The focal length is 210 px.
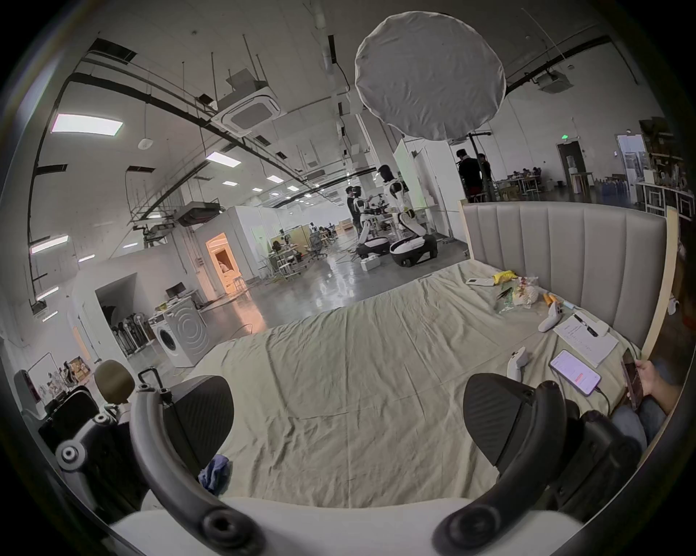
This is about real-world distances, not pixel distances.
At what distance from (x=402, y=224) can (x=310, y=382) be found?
2.767 m

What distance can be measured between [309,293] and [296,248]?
12.051 ft

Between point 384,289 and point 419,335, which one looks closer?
point 419,335

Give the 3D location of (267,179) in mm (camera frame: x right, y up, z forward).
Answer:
(-3199, 3912, 7135)

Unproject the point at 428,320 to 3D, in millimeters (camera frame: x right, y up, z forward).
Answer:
(331, -176, 796)

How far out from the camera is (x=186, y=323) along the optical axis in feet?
7.189

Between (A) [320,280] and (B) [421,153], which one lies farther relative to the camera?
(A) [320,280]

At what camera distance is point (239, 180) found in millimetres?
6943

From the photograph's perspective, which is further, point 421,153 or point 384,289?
point 421,153

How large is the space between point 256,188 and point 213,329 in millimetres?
5889

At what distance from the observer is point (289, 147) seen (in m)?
7.146

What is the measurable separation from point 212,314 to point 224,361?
5.287 meters

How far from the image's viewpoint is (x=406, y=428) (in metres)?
0.401

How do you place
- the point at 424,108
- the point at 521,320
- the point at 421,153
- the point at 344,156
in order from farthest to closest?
the point at 344,156, the point at 421,153, the point at 424,108, the point at 521,320

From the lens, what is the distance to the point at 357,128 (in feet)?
20.125

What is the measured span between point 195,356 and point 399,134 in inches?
280.56

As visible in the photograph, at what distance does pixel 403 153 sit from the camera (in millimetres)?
3673

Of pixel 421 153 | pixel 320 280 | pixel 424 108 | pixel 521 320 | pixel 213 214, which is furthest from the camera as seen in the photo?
pixel 213 214

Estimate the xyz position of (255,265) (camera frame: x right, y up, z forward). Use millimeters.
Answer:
(-3397, 451, 7001)

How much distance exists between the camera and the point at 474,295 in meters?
0.803

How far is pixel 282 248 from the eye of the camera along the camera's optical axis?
22.090ft

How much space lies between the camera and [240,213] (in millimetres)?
6761

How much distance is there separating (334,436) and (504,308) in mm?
728
